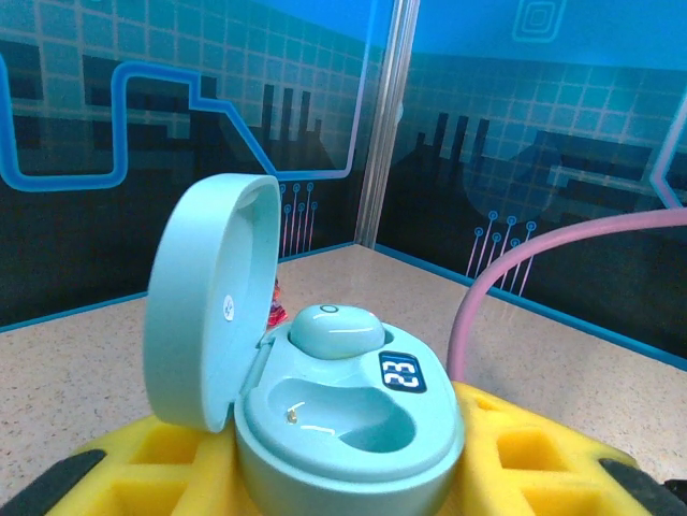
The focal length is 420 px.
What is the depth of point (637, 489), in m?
0.054
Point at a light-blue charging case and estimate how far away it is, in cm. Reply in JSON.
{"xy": [347, 432], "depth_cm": 7.1}
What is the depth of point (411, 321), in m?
0.616
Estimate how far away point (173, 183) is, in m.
0.588
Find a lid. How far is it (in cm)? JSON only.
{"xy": [210, 287], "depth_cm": 5.0}
